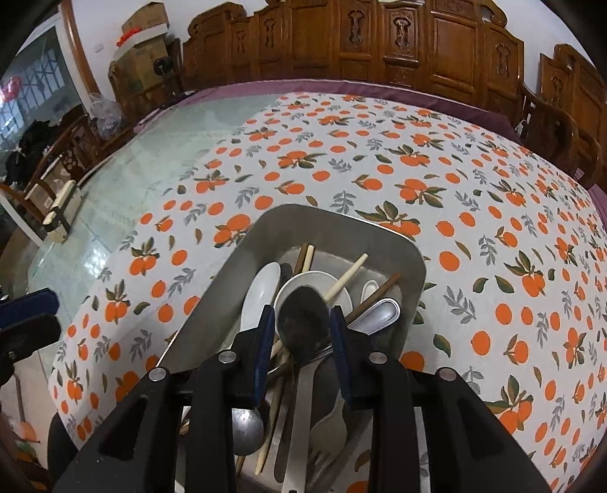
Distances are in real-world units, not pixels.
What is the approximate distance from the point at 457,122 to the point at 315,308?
1.617ft

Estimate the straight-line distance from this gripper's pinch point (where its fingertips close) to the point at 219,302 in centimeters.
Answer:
6.5

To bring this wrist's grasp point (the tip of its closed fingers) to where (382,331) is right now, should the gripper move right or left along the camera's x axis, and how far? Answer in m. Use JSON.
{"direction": "right", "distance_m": 0.059}

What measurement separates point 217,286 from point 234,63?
1555mm

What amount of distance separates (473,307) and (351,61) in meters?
1.169

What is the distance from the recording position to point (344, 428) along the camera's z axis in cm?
11.1

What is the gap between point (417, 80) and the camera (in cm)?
72.8

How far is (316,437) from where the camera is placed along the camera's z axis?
110 millimetres

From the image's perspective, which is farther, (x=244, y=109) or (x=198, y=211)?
(x=244, y=109)

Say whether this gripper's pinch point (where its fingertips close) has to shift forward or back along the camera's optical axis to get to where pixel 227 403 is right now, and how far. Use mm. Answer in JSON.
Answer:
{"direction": "back", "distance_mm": 69}

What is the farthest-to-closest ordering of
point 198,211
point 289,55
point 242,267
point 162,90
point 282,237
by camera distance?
point 162,90
point 289,55
point 198,211
point 282,237
point 242,267

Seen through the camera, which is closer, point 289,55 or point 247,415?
point 247,415

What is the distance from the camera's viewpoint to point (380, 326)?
0.488 feet

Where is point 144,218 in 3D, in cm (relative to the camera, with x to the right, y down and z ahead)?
(-23.0, -5.5, 28.3)

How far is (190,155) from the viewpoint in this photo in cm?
37.7

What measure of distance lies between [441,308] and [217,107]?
68.3cm

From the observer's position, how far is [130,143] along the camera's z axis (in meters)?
0.554

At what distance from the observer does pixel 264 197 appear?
26.3 cm

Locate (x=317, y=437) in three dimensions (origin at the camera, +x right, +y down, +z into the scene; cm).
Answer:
(0.9, 10.9, 11.0)

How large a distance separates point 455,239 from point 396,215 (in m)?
0.068

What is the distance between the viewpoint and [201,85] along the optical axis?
4.066 feet

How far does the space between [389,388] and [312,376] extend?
0.289 ft

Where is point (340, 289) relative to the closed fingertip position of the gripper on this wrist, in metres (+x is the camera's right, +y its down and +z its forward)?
(0.025, -0.014, 0.028)

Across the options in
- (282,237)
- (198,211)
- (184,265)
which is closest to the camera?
(282,237)

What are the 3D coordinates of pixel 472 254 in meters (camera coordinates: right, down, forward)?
(0.169, -0.002, 0.187)

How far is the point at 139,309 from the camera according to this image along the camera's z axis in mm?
201

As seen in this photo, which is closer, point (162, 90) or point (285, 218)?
point (285, 218)
